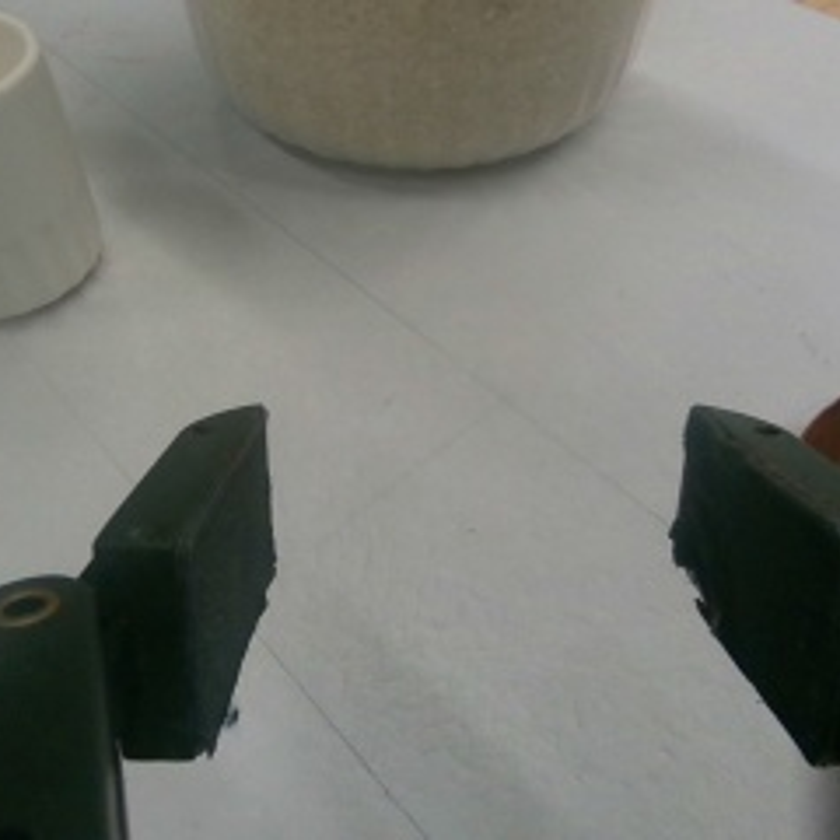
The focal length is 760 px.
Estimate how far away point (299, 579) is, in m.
0.180
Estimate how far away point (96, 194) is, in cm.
27.2
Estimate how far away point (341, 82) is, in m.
0.235
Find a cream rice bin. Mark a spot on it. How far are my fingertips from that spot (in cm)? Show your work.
Where the fingertips would meet: at (468, 477), depth ≈ 11.2 cm
Cream rice bin: at (390, 82), depth ≈ 23.2 cm
Forward = object depth - fingertip depth = 23.2 - 11.2 = 12.0 cm
Right of the fingertips ≈ -1.4 cm
Down from the fingertips ≈ -11.2 cm
Distance = √(forward² + right² + down²) = √(12.0² + (-1.4)² + (-11.2)²) = 16.5 cm
